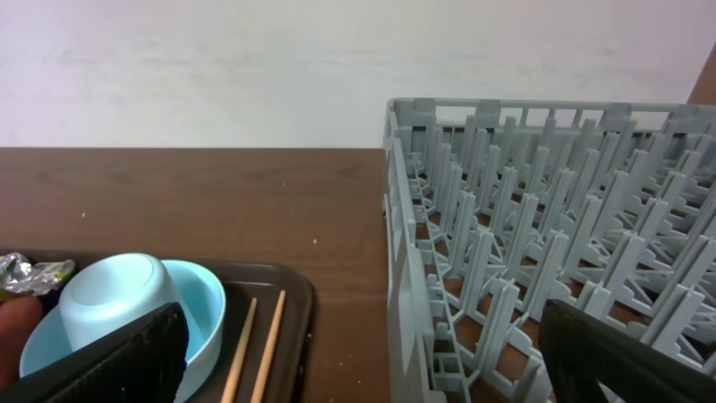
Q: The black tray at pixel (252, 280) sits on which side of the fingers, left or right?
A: left
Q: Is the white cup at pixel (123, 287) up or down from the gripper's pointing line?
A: down
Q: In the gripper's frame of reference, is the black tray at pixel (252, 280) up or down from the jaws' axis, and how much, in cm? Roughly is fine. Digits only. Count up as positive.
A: -14
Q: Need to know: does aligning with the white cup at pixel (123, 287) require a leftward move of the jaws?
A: Yep.
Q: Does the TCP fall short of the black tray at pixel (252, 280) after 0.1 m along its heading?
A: Yep.
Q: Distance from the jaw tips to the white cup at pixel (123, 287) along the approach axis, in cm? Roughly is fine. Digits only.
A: 10
